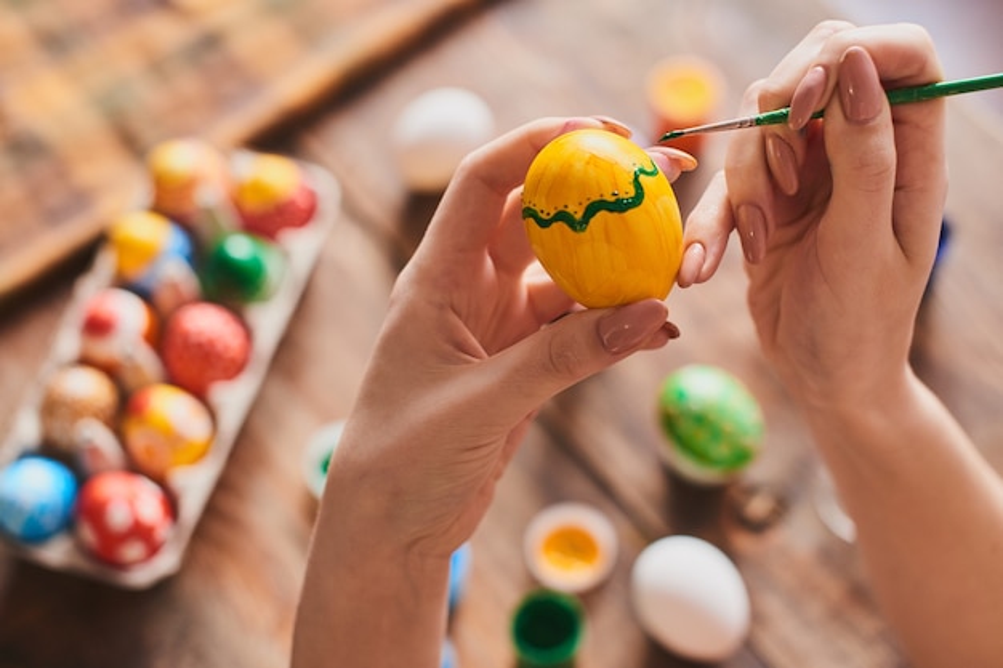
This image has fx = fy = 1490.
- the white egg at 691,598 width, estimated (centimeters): 4.3
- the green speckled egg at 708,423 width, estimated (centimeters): 4.0
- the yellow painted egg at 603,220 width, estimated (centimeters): 4.9
